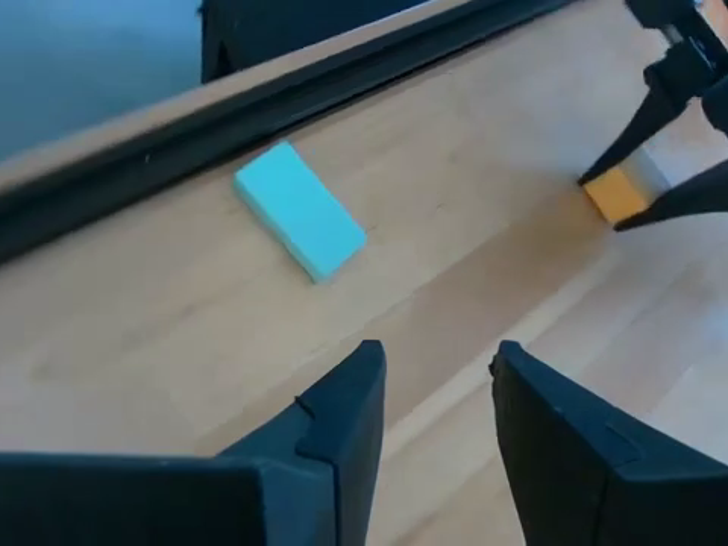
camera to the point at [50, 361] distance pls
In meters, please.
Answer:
Approximately 0.192 meters.
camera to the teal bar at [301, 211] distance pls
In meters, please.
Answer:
Approximately 0.228 meters.
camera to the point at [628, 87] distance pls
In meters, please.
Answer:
Approximately 0.343 meters.
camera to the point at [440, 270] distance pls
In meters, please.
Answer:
Approximately 0.258 meters.
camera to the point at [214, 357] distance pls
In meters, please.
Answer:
Approximately 0.212 meters.
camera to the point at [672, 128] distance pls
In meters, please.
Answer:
Approximately 0.347 meters.
